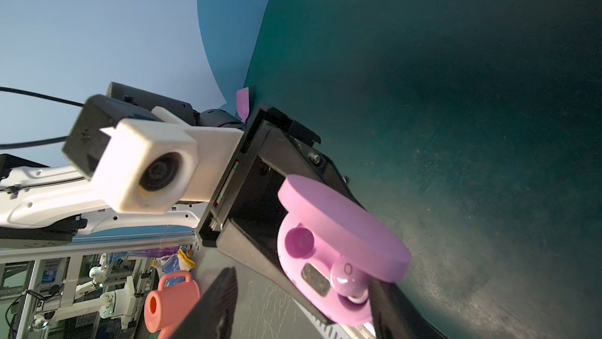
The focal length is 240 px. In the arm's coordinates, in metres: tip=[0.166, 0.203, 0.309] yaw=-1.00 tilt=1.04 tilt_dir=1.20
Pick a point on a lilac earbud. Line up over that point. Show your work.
Lilac earbud: at (349, 278)
Spot straight below the gripper: (324, 270)
Offset right in the image ≈ 0.013 m
Offset up in the image ≈ -0.001 m
Image right, in the arm's axes = (cos(yaw), sin(yaw)) = (cos(-1.00), sin(-1.00)) = (0.540, -0.841)
Image up, in the arm's axes = (-sin(yaw), cos(yaw)) = (0.841, 0.540)
Move = offset right × image right + offset up × image up = 0.013 × (0.540, -0.841) + (-0.001) × (0.841, 0.540) = (0.006, -0.011) m
Target = tip + move = (0.166, 0.203) + (0.006, -0.011) = (0.172, 0.192) m
Length of the move = √(0.006² + (-0.011)²) = 0.013 m
Already lined up (within 0.02 m)? 0.013 < 0.02, so yes
